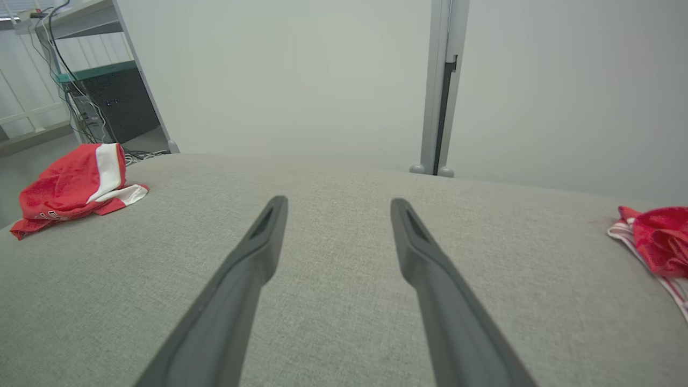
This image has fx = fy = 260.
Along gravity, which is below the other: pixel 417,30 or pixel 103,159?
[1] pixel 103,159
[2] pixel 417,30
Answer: 1
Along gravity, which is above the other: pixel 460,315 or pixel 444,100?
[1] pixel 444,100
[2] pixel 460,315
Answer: 2
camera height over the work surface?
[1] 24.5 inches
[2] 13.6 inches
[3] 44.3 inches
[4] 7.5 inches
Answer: 4
